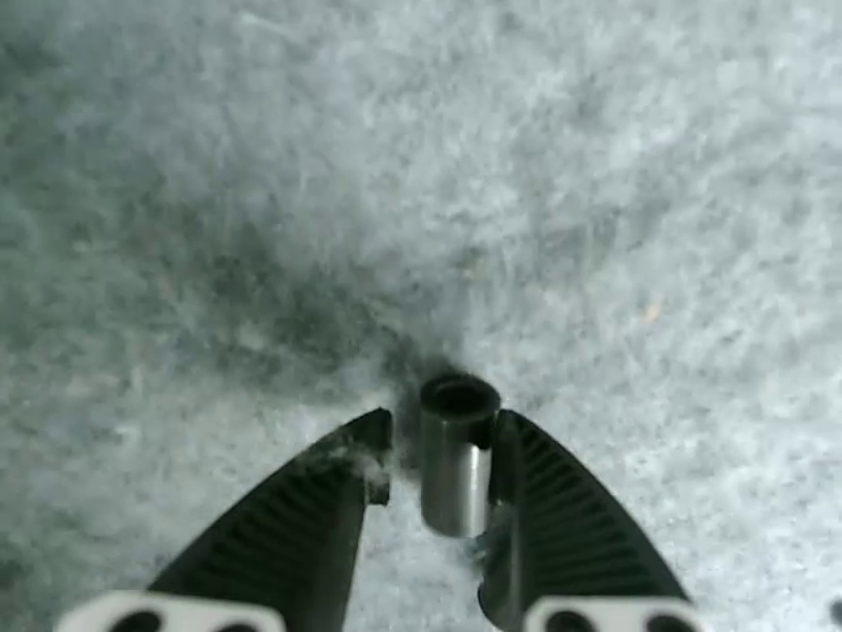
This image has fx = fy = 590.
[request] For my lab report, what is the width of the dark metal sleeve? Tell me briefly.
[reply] Looks like 1.4 cm.
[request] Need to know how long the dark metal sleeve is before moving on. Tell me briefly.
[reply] About 3.4 cm, I think.
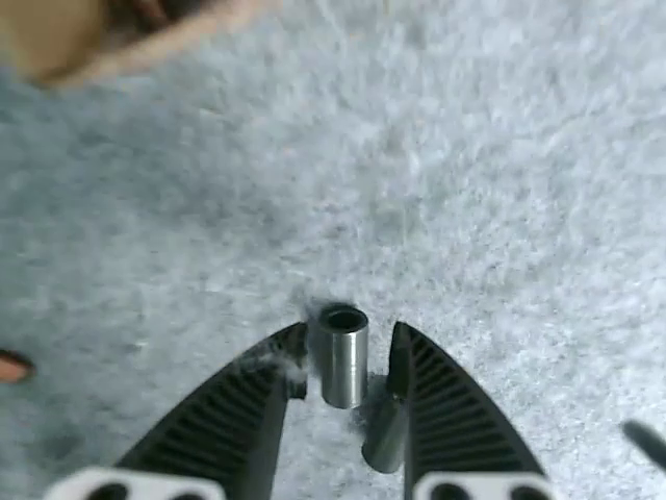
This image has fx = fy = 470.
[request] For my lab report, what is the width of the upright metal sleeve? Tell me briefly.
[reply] Looks like 1.7 cm.
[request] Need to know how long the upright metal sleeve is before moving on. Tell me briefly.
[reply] About 3.9 cm, I think.
